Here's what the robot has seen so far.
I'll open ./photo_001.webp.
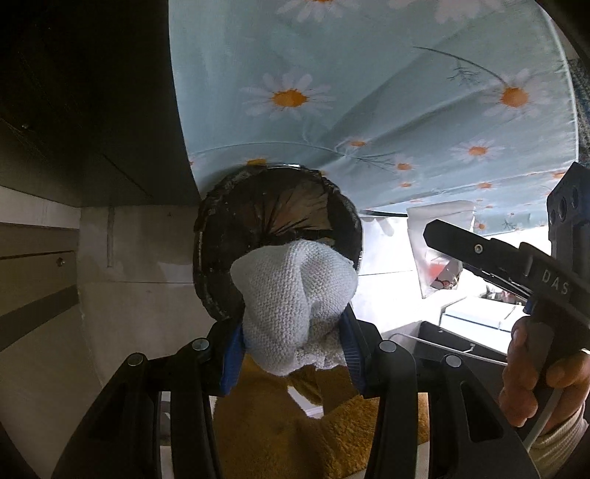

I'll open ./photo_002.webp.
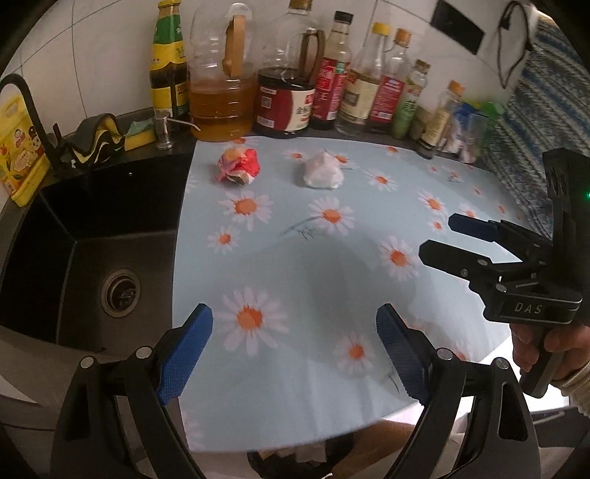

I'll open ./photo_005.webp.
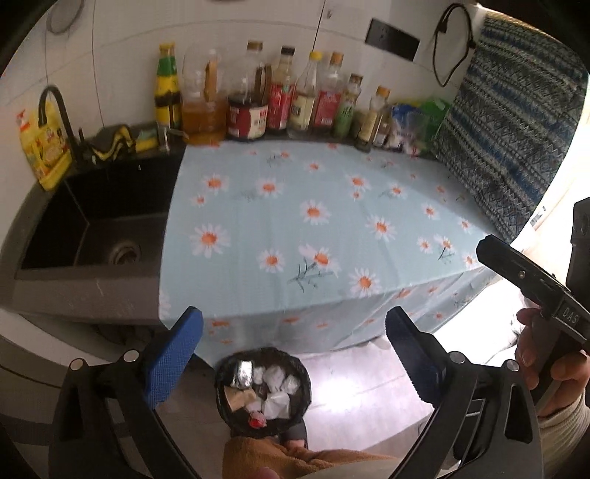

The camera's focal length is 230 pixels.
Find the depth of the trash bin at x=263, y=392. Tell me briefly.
The trash bin at x=263, y=392 sits 540 mm from the camera.
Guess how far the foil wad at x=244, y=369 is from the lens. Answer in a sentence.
From the lens, the foil wad at x=244, y=369 is about 532 mm away.
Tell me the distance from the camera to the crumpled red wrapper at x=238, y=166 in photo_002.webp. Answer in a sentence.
Seen from the camera, the crumpled red wrapper at x=238, y=166 in photo_002.webp lies at a depth of 260 mm.
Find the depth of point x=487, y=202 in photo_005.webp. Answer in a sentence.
The range from the camera to point x=487, y=202 in photo_005.webp is 545 mm.
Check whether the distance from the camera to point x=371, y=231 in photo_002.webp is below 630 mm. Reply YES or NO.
YES.
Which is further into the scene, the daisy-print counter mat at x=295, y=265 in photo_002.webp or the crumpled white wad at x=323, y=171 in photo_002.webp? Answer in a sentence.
For the daisy-print counter mat at x=295, y=265 in photo_002.webp versus the crumpled white wad at x=323, y=171 in photo_002.webp, the deeper object is the crumpled white wad.
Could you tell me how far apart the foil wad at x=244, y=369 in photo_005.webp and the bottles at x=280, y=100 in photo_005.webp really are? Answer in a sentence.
A string stretched from the foil wad at x=244, y=369 in photo_005.webp to the bottles at x=280, y=100 in photo_005.webp would measure 700 mm.
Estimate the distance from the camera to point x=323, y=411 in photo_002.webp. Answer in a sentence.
From where the picture was taken, point x=323, y=411 in photo_002.webp is about 160 mm away.
